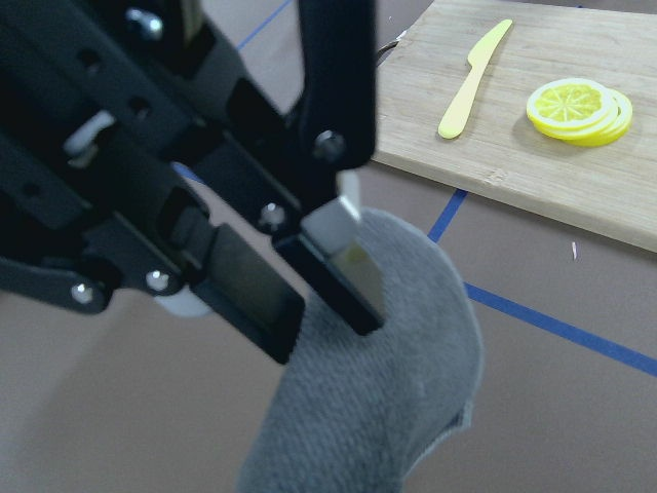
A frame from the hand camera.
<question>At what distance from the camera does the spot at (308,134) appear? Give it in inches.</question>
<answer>I'd say 3.7 in.</answer>
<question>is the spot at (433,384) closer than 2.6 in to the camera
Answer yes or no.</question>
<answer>no</answer>
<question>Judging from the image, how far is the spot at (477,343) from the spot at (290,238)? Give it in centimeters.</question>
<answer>Around 9.2 cm.</answer>
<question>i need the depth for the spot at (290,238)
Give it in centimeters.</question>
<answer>Somewhere near 10.8 cm.</answer>
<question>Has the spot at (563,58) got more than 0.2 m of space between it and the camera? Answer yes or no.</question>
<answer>yes</answer>
